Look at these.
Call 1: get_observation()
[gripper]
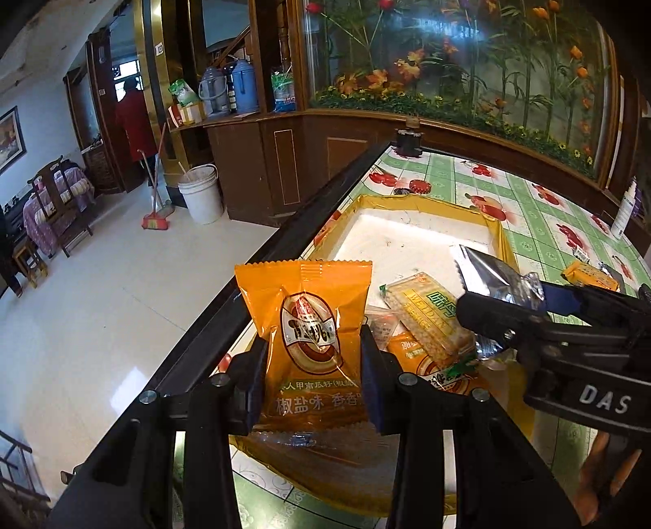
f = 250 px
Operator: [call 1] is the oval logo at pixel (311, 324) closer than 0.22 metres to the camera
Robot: yep
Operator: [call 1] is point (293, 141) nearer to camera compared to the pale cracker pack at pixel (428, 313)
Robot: nope
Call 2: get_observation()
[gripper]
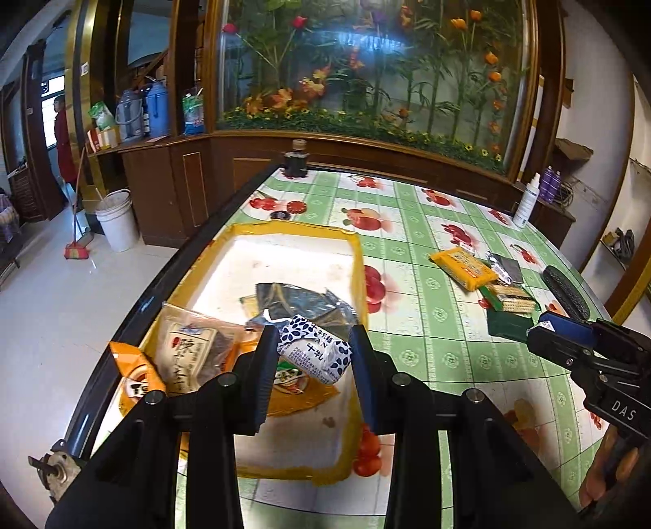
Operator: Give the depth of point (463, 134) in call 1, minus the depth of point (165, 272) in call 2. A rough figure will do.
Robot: 0.61 metres
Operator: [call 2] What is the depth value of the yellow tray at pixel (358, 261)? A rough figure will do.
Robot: 0.30 metres
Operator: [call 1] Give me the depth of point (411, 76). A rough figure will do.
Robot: 0.87 metres
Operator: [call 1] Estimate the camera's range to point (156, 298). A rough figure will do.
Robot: 1.24 metres
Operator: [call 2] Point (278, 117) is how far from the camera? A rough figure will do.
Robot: 1.15 metres
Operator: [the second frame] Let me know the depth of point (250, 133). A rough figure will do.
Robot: 1.16 metres
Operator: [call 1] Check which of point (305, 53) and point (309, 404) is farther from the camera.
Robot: point (305, 53)
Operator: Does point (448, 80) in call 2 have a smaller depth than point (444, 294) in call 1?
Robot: nope
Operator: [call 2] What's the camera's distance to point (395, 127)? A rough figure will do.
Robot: 1.13 metres
